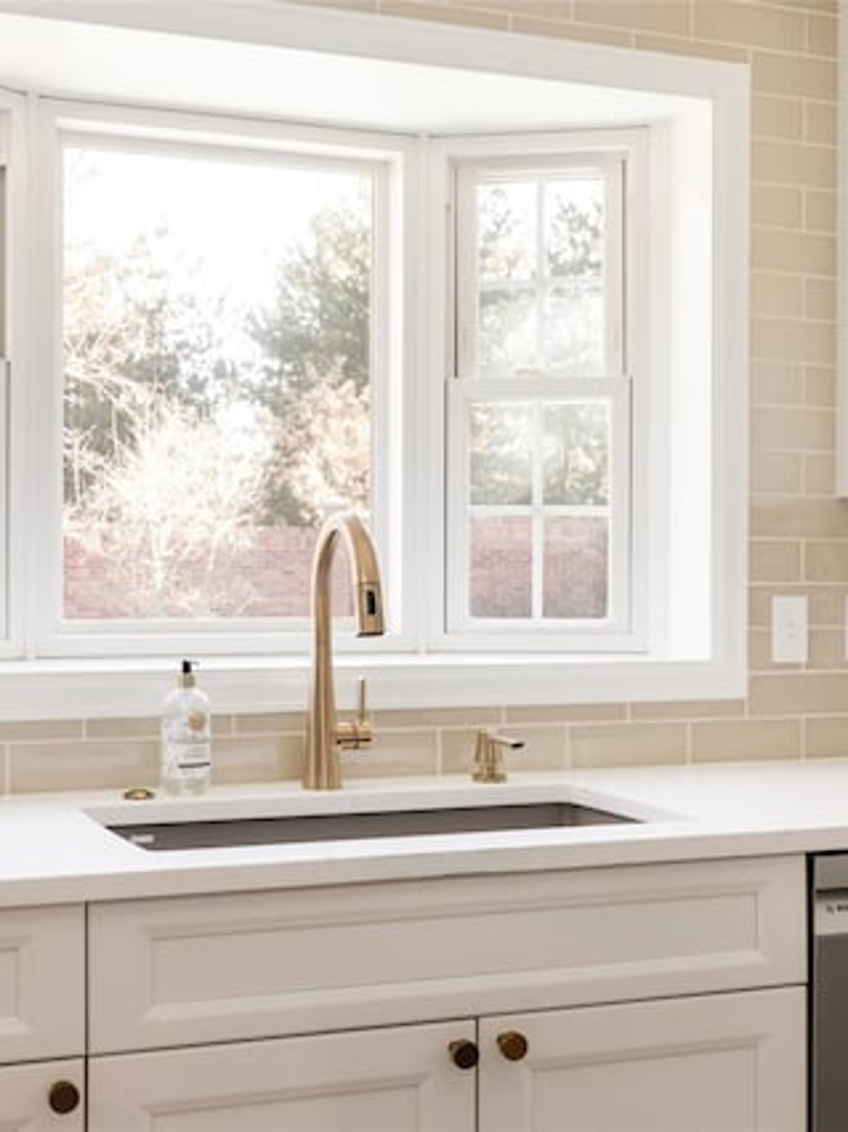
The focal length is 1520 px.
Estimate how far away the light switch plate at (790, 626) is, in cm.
272.7
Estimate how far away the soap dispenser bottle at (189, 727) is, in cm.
227.5
